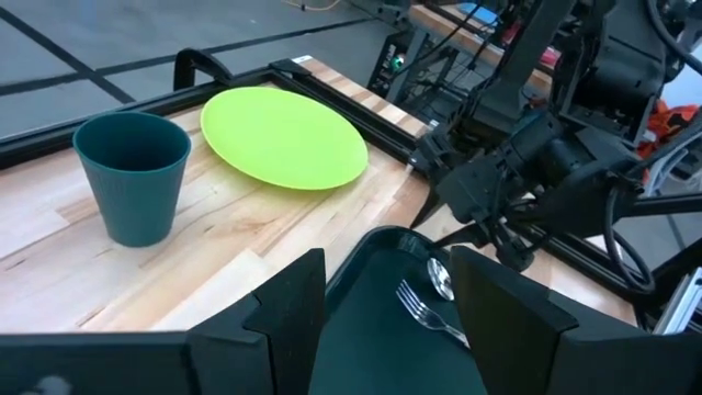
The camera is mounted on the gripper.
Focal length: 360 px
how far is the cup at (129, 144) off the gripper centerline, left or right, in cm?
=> left by 21.8
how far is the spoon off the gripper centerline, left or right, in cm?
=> right by 9.5
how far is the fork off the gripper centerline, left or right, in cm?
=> right by 7.4
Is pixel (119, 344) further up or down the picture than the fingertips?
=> down
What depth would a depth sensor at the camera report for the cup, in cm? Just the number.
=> 32.5
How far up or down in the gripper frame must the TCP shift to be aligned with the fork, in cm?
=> down by 20.3
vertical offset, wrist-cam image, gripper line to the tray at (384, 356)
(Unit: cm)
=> down by 20.5
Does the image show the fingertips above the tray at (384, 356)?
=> yes
